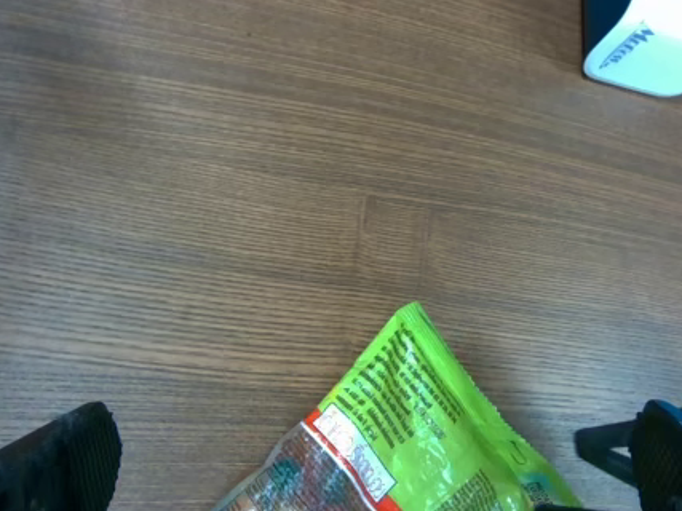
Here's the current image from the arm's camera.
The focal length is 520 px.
Aligning the TCP with the green packet requires a shift to the right.
The camera sees the green packet at a depth of twenty-three centimetres.
In end-effector coordinates, the vertical delta from the gripper's pointing axis to the green packet is eleven centimetres down.
